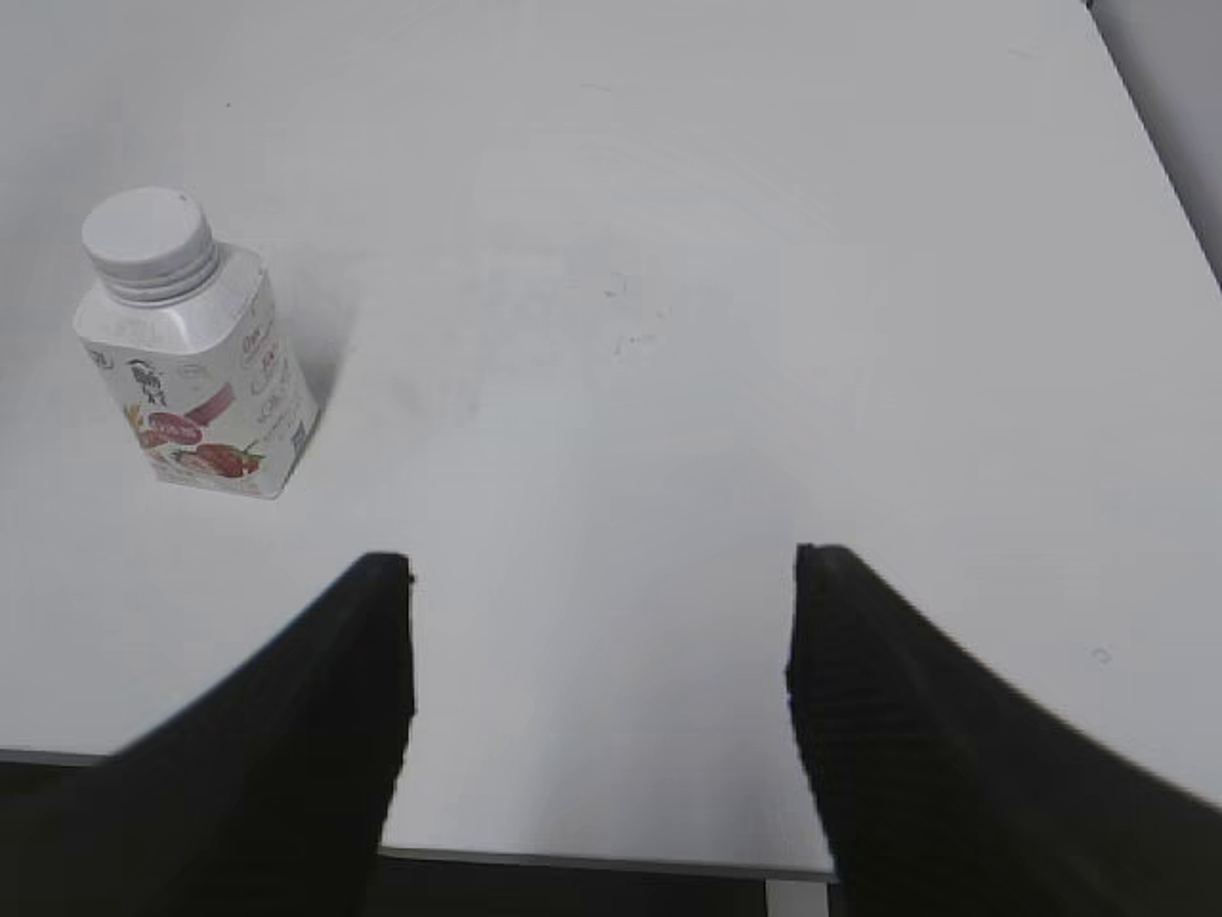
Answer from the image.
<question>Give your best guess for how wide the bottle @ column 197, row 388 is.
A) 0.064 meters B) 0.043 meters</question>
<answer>A</answer>
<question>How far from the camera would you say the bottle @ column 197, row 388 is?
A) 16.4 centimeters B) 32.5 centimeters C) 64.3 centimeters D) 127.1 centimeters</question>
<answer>B</answer>
